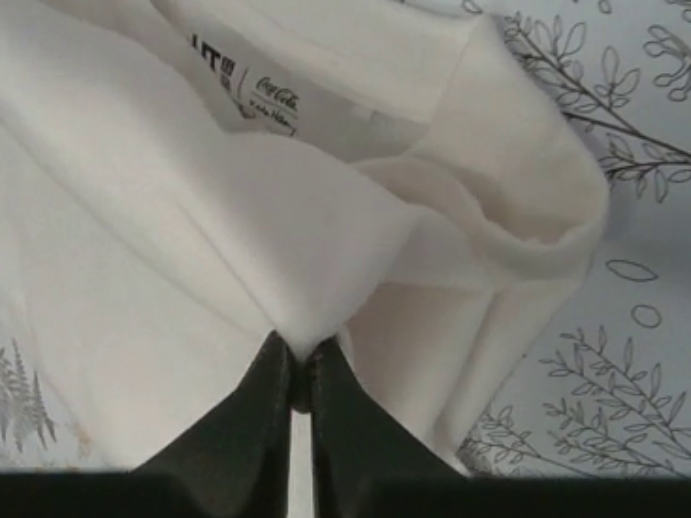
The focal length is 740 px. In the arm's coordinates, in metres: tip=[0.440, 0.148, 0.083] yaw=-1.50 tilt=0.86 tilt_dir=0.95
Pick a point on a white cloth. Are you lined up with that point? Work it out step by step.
White cloth: at (215, 259)
Spot straight below the gripper: (416, 285)
Offset right in the image ≈ -0.025 m
Offset up in the image ≈ 0.012 m
Image right, in the arm's axes = (cos(yaw), sin(yaw)) = (cos(-1.50), sin(-1.50)) = (0.071, -0.997)
Image up, in the arm's axes = (-sin(yaw), cos(yaw)) = (0.997, 0.071)
Move = offset right × image right + offset up × image up = -0.025 × (0.071, -0.997) + 0.012 × (0.997, 0.071) = (0.010, 0.026) m
New position = tip + move = (0.440, 0.148) + (0.010, 0.026) = (0.450, 0.174) m
Distance to move = √(0.010² + 0.026²) = 0.028 m
Lined up (within 0.02 m)? 0.028 ≥ 0.02, so no
